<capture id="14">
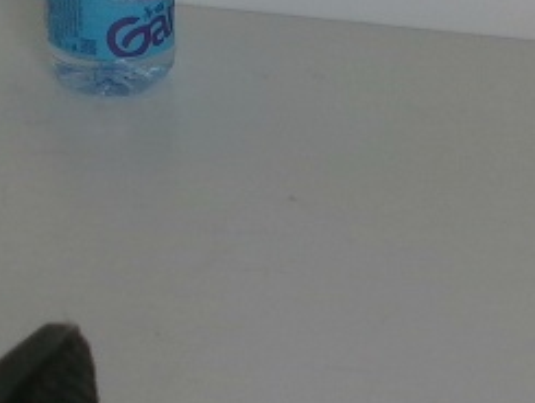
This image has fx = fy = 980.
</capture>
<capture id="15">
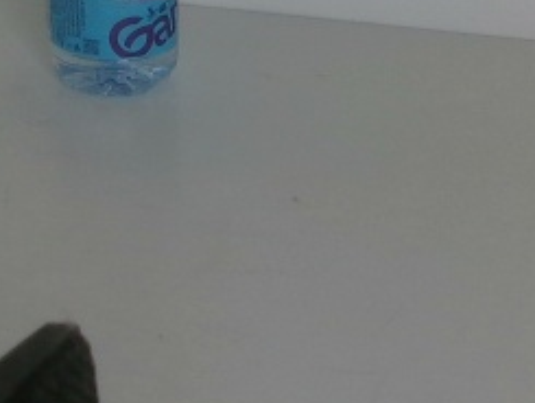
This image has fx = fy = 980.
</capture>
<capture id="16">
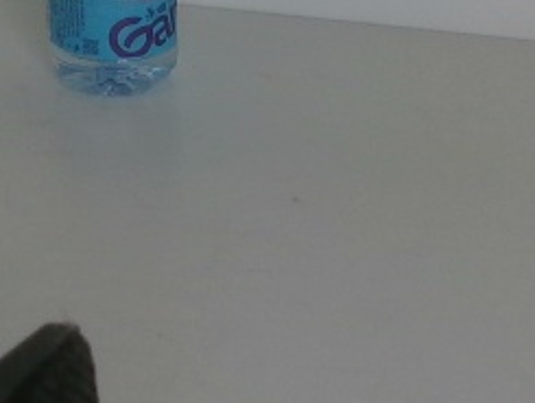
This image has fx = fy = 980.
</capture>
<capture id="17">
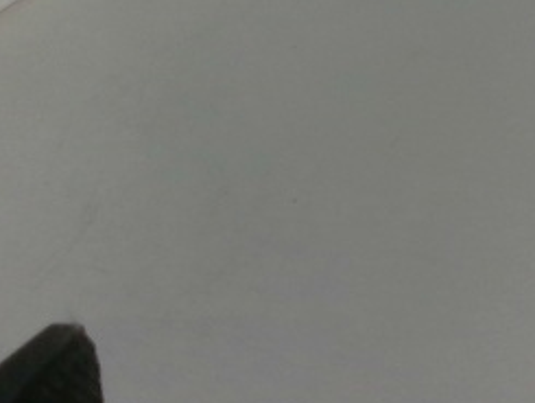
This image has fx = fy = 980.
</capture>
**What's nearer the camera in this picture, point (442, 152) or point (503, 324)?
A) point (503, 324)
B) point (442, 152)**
A

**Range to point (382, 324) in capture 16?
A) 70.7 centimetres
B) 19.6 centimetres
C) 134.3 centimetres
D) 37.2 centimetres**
D

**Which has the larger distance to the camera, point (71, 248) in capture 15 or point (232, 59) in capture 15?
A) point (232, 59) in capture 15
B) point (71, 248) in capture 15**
A

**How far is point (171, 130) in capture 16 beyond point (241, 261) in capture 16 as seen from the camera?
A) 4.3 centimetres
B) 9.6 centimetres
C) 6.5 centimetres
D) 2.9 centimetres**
B

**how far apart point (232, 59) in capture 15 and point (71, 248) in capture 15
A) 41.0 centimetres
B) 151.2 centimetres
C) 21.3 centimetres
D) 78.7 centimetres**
C

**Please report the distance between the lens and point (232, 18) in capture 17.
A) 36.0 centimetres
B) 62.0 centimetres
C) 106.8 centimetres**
B

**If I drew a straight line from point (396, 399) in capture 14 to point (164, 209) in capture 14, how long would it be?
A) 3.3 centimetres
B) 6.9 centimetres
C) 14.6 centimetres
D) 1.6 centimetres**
C

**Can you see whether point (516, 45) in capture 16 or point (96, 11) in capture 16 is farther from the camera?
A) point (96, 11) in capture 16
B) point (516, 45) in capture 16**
B

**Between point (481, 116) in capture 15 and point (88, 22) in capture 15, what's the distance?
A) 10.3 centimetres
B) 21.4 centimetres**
B

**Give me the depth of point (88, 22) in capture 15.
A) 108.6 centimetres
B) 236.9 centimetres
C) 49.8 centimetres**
C

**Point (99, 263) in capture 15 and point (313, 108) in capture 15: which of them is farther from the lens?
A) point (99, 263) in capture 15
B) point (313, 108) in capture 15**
B

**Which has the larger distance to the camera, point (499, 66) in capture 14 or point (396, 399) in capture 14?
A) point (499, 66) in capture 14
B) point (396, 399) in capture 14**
A

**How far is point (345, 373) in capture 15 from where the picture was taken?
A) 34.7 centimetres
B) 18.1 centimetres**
A

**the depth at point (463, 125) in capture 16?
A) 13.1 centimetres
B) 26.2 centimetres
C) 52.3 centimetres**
C

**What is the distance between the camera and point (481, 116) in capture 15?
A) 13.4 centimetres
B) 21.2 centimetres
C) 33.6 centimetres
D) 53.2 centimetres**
D

